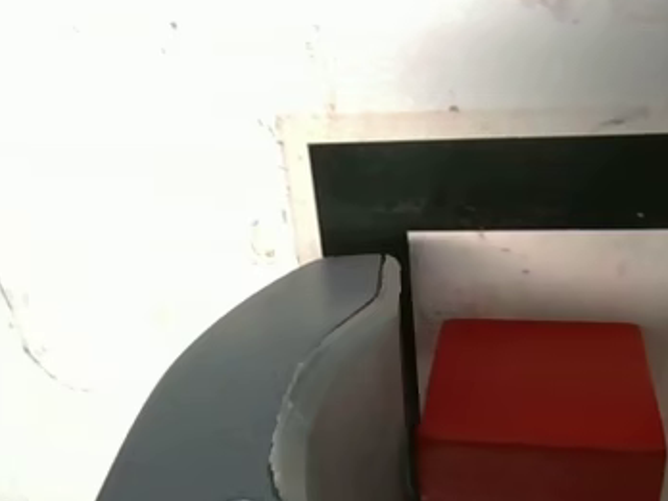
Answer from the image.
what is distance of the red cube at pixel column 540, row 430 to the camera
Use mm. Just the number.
119
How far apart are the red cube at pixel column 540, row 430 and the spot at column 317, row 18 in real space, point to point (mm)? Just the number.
81
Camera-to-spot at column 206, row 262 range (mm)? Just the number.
163
